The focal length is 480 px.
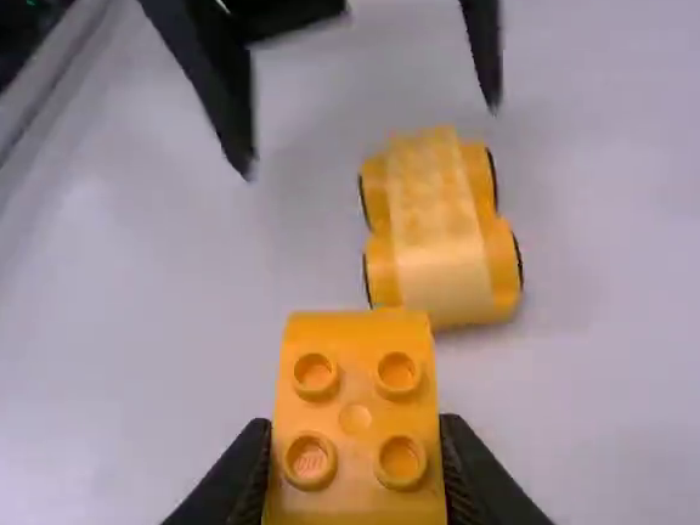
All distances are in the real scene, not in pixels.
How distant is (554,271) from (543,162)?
2.60 inches

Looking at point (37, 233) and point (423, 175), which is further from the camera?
point (37, 233)

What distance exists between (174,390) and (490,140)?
196mm

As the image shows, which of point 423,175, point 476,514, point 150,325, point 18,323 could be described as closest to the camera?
point 476,514

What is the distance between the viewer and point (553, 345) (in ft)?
0.575

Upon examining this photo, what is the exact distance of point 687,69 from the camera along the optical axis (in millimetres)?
247

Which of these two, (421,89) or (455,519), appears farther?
(421,89)

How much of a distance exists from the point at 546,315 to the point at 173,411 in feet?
0.511

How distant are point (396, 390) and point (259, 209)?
18.7cm

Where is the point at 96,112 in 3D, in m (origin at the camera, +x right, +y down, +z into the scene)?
(-0.197, -0.117, 0.373)

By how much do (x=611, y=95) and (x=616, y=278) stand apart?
0.119m

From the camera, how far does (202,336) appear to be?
0.714 feet

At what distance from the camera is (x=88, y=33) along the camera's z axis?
17.42 inches

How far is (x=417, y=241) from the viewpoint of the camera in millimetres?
170

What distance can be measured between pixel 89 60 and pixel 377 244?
15.55 inches

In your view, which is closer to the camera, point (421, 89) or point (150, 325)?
point (150, 325)

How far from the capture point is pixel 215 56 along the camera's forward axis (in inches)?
7.12

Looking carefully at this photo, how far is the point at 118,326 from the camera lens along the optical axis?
0.766 ft

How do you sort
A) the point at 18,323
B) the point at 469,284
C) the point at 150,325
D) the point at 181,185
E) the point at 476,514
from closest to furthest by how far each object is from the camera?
the point at 476,514
the point at 469,284
the point at 150,325
the point at 18,323
the point at 181,185

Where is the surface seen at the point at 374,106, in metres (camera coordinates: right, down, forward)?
(0.015, -0.095, 0.293)

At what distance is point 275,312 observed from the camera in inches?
8.50

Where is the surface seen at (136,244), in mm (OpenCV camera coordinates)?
(-119, -10, 267)

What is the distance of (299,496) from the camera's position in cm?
8.3
